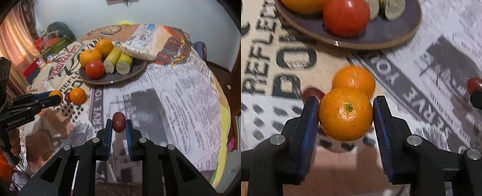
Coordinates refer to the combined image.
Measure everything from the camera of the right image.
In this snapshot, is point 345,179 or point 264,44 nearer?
point 345,179

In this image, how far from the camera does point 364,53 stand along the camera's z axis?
21.1cm

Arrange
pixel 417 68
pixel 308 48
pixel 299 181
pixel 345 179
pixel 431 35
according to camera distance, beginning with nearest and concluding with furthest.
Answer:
pixel 299 181 < pixel 345 179 < pixel 308 48 < pixel 417 68 < pixel 431 35

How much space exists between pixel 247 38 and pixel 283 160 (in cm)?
16.4

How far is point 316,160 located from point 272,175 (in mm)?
92

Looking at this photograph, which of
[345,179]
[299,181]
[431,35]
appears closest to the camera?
[299,181]

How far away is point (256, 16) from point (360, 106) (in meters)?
0.172

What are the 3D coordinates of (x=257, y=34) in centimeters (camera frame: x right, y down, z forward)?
(-11.1, -6.4, 18.6)

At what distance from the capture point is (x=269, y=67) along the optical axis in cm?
17.7

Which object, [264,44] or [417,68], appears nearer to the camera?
[264,44]

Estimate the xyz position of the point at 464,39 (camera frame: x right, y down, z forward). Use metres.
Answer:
(0.158, -0.081, 0.269)

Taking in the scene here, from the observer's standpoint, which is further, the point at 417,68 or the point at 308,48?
the point at 417,68

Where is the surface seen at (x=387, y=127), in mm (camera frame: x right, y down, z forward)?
(12, 14, 95)

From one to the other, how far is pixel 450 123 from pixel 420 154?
14.0 centimetres

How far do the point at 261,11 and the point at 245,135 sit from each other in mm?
145

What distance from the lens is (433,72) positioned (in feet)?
0.737

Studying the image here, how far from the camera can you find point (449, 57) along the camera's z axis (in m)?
0.243

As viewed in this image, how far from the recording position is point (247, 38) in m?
0.181

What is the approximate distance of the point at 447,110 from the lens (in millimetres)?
204

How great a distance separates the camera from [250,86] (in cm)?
16.2

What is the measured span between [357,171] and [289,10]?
0.175m

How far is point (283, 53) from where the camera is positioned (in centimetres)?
18.8

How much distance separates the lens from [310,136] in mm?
92
